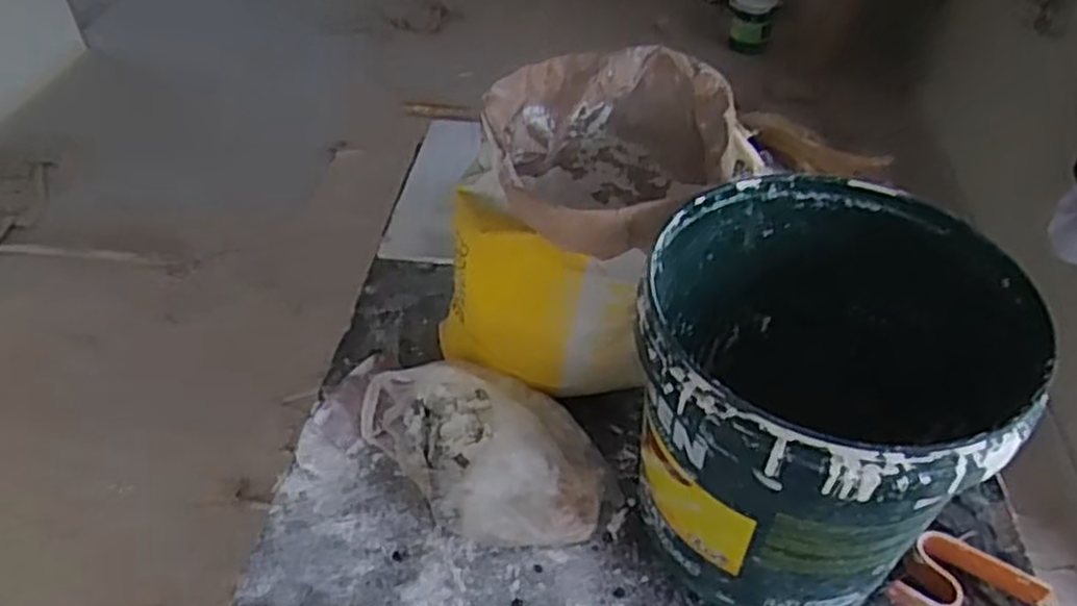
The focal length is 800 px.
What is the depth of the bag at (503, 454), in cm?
85.8
